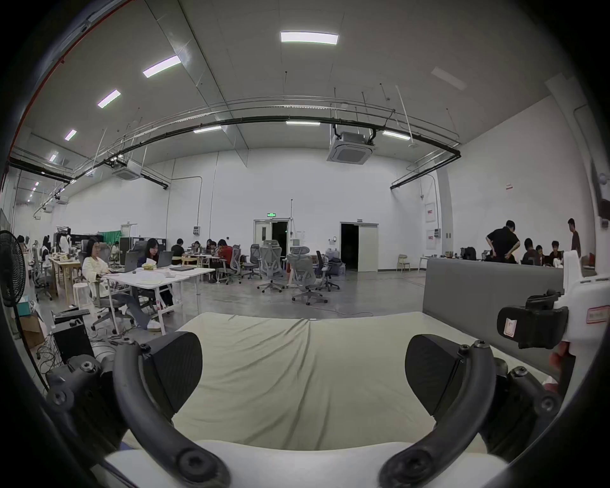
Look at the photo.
In this image, the depth of the point at column 407, row 214 is roughly 6.90m.
The z-distance from the camera to the point at column 329, row 230 is 6.81m.
The depth at the point at column 267, row 228 is 6.63m.
